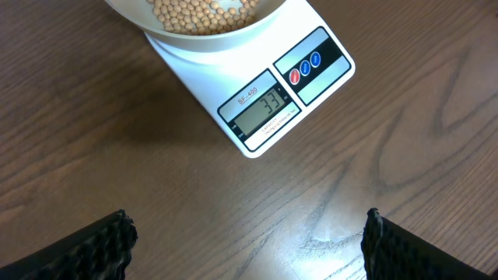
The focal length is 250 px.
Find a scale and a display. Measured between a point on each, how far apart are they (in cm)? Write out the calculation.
Scale: at (260, 84), depth: about 25.2 cm
Display: at (270, 103), depth: about 25.3 cm
Offset across the image: about 2.2 cm
Depth offset = 25.3 - 25.2 = 0.1 cm
Straight-line distance = sqrt(offset across the image^2 + depth offset^2) = sqrt(2.2^2 + 0.1^2) = 2.2 cm
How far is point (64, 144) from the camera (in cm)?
25.2
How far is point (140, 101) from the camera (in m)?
0.262
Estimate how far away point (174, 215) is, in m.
0.253
